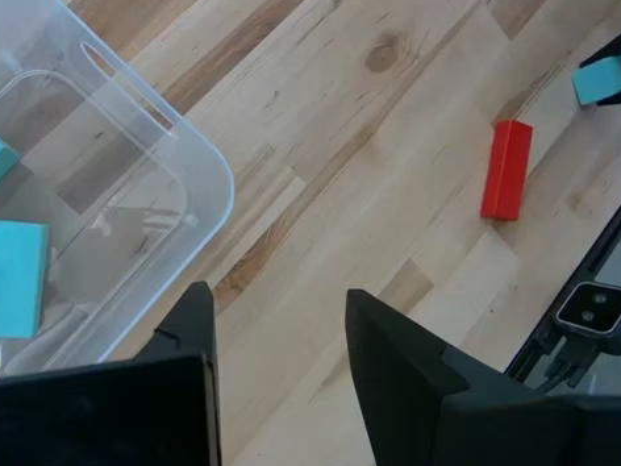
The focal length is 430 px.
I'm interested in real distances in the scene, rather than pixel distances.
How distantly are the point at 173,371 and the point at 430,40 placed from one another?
33.6cm

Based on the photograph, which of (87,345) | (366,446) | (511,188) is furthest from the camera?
(511,188)

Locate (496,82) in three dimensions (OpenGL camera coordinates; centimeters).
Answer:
(14.5, 11.8, -34.4)

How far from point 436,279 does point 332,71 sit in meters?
0.168

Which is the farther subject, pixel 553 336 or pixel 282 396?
pixel 553 336

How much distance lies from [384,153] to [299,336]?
0.141 m

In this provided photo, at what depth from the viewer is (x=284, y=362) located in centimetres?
28.4

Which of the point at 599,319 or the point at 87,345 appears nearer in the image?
the point at 87,345

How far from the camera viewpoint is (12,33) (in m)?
0.219

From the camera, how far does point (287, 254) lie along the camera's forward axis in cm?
28.3

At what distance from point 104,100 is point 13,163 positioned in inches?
2.37

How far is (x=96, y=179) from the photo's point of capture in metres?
0.237

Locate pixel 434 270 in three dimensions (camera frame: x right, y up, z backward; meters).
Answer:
(0.092, -0.028, -0.326)

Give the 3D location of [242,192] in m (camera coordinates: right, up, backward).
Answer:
(-0.044, 0.026, -0.270)

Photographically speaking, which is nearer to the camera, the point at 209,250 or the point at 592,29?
the point at 209,250

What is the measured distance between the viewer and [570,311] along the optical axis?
34.9 centimetres

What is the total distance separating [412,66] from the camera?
1.034 feet

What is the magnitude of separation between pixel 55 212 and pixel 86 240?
0.073 ft

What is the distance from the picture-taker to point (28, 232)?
0.209m

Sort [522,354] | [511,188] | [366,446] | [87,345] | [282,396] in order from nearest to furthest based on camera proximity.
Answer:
[87,345], [282,396], [366,446], [511,188], [522,354]

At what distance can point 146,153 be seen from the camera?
0.811ft

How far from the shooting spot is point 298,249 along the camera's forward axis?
0.936 ft

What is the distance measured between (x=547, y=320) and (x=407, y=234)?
0.151 metres
